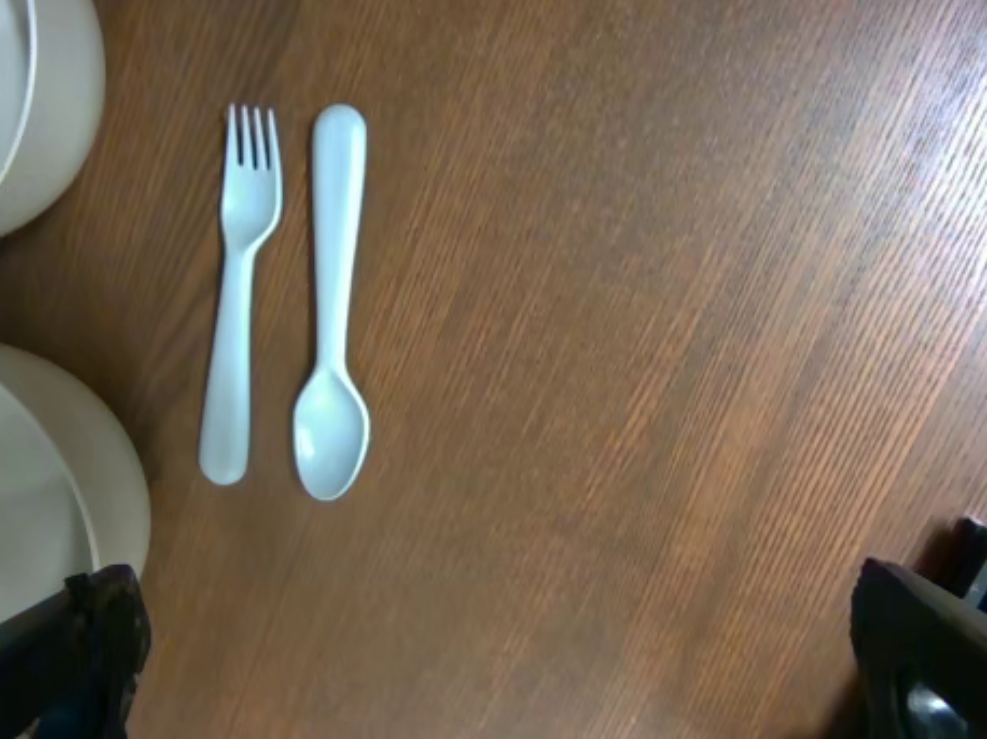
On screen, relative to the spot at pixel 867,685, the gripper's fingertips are higher.
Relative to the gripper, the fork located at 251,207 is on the left.
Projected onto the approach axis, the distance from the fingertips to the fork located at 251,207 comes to 8 inches.
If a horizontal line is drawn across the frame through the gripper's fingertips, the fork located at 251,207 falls above it.
